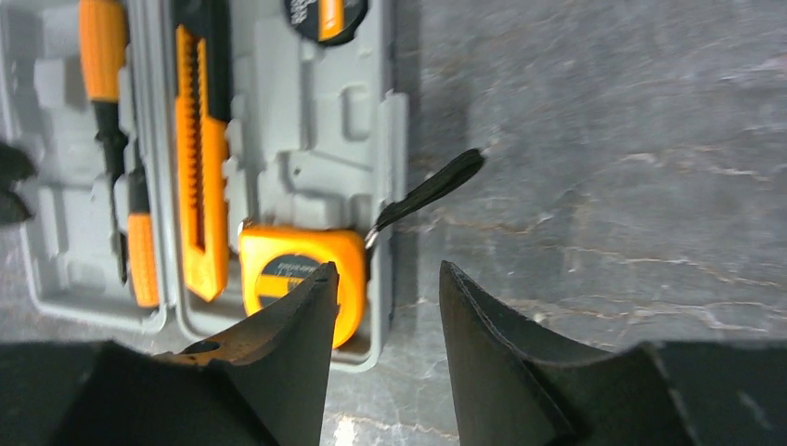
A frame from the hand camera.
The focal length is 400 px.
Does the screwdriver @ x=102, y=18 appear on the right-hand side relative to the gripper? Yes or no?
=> No
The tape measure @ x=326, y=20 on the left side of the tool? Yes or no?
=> Yes
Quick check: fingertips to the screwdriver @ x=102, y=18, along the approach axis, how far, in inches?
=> 5.7 in in the pointing direction.
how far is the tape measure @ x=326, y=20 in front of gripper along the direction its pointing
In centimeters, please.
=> Roughly 9.9 cm ahead of the tips.
